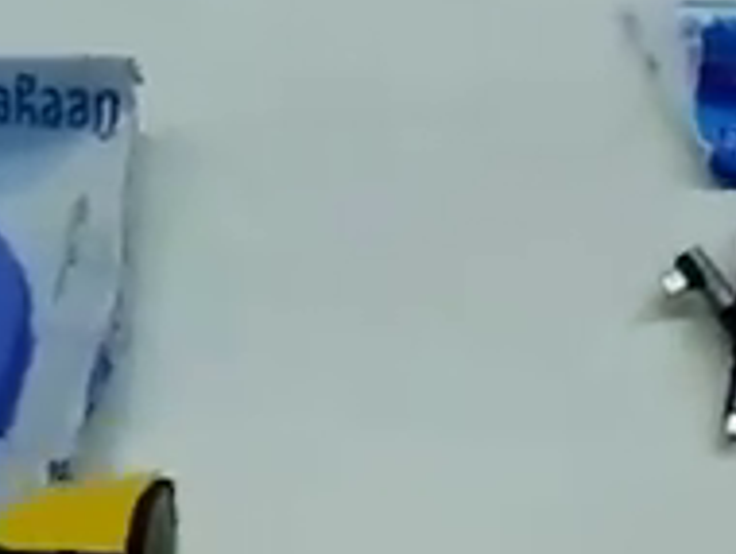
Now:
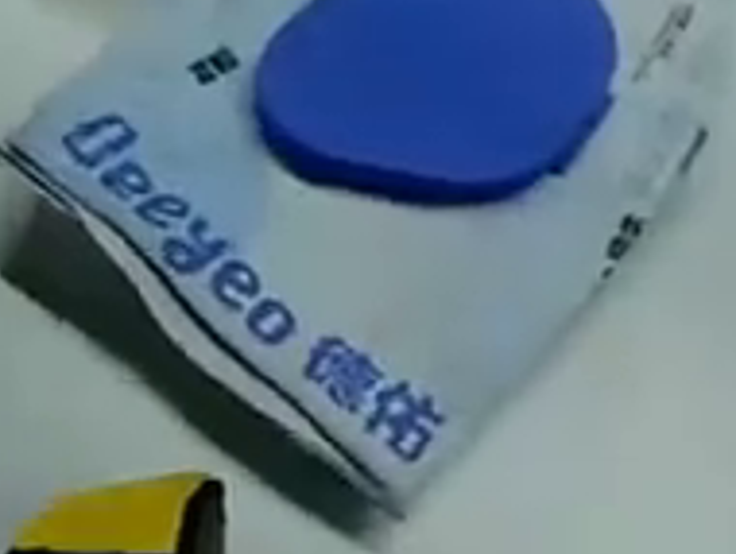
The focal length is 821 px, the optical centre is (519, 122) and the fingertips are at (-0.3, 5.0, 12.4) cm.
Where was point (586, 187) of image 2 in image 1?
[26, 438]
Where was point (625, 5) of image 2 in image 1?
[31, 226]
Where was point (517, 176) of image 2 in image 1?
out of view
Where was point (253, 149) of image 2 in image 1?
out of view
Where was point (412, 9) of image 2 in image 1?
out of view
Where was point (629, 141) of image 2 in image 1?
[52, 374]
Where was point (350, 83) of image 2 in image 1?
out of view
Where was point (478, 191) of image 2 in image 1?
out of view
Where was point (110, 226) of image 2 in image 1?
out of view
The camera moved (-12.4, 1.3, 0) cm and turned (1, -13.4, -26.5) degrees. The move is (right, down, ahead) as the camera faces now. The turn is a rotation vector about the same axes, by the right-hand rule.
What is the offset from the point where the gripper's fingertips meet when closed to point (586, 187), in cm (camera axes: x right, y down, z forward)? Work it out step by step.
Match in image 1: (26, 438)
Lens distortion: too large to triangulate
Estimated depth ≈ 19.8 cm
Right of the camera = (x − centre x) × depth / focal length = (586 − 519) × 19.8 / 821 = 1.6 cm
Down from the camera = (y − centre y) × depth / focal length = (187 − 122) × 19.8 / 821 = 1.6 cm
From the fingertips = (right, down, depth) − fingertips = (1.6, 1.6, 19.8) − (-0.3, 5.0, 12.4) = (1.9, -3.4, 7.4) cm
If I closed now, would that point be between the fingertips? no
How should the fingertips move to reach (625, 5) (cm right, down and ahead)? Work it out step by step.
Match in image 1: (31, 226)
Lens distortion: too large to triangulate
Estimated depth ≈ 24.4 cm
Right of the camera = (x − centre x) × depth / focal length = (625 − 519) × 24.4 / 821 = 3.2 cm
Down from the camera = (y − centre y) × depth / focal length = (5 − 122) × 24.4 / 821 = -3.5 cm
From the fingertips = (right, down, depth) − fingertips = (3.2, -3.5, 24.4) − (-0.3, 5.0, 12.4) = (3.5, -8.5, 12.0) cm
If I closed now, would that point be between the fingertips? no
